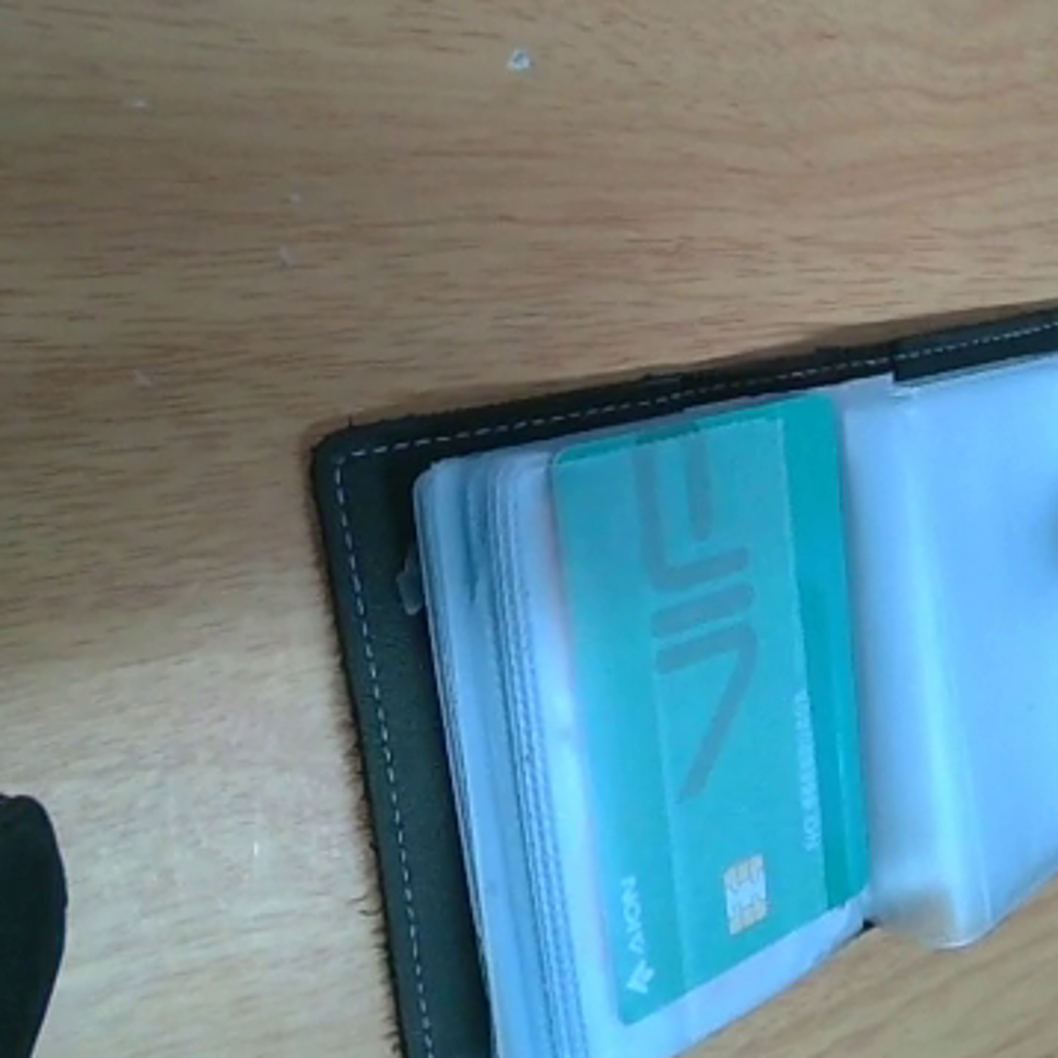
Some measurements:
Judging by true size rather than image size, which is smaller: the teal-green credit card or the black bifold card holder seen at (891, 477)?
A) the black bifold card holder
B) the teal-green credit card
B
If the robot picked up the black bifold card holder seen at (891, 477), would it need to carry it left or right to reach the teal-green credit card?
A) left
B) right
A
